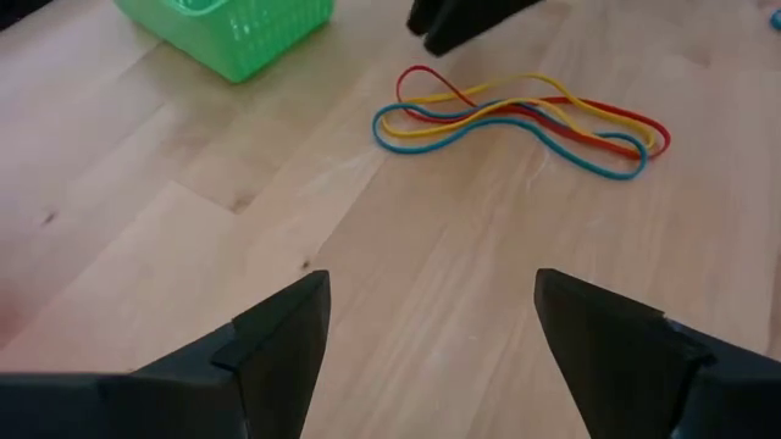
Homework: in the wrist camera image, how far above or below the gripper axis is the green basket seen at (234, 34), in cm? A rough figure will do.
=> Up: 8 cm.
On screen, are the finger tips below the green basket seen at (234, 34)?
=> Yes.
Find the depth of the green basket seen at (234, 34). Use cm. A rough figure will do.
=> 21 cm.
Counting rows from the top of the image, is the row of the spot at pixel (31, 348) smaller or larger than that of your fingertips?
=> Larger.
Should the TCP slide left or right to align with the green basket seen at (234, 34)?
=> Left.
